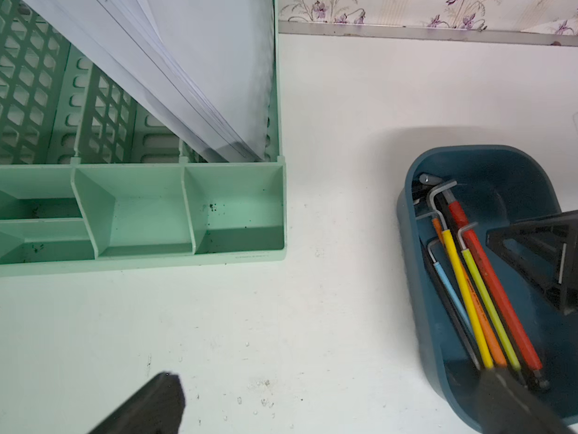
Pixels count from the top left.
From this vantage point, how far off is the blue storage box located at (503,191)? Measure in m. 0.383 meters
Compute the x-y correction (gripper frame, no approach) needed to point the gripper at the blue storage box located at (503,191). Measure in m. 0.210 meters right; 0.068 meters down
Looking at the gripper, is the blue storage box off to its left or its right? right
